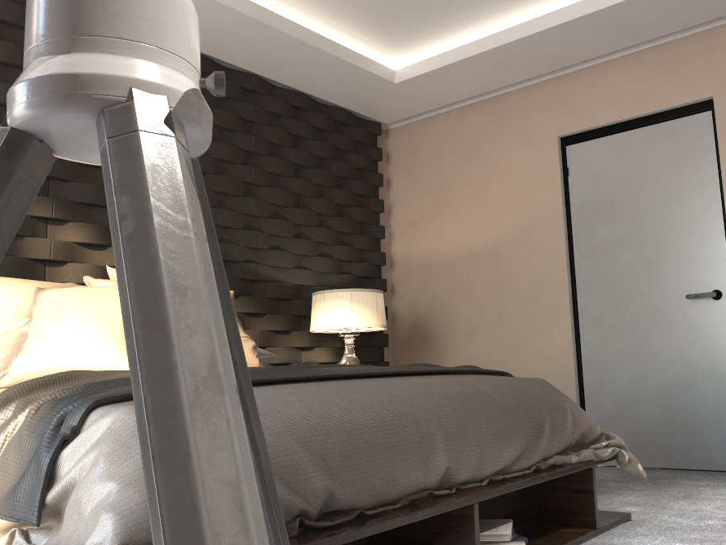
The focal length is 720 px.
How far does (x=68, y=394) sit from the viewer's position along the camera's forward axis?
1761 millimetres

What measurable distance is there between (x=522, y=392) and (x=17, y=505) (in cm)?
155

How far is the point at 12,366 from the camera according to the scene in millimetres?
2464

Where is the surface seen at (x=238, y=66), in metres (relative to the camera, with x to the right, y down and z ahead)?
(-0.75, -1.26, 4.47)

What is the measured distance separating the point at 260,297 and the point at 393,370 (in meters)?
2.24

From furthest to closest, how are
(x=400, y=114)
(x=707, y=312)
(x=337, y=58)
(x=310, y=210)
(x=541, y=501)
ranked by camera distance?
(x=400, y=114), (x=310, y=210), (x=337, y=58), (x=707, y=312), (x=541, y=501)

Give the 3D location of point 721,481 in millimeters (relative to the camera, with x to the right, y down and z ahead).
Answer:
(1786, 1048, 3436)

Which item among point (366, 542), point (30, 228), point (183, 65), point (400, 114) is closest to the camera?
point (183, 65)

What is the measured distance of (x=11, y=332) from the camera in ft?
8.86

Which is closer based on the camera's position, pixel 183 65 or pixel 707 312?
pixel 183 65

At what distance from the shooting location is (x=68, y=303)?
8.50 feet

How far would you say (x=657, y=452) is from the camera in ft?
13.2

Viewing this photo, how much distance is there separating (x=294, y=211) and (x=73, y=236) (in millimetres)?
1452

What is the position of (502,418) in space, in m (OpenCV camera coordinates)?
(0.44, 0.46, 2.24)

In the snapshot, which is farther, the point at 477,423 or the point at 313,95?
the point at 313,95

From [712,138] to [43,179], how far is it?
13.8 feet

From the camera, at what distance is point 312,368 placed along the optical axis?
253cm

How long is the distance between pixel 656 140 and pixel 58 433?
3.69m

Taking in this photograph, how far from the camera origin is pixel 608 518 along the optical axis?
2.67 meters

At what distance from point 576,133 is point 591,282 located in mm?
978

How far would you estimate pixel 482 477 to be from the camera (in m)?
2.10

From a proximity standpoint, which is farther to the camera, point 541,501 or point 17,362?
point 541,501

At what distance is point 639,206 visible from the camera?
165 inches
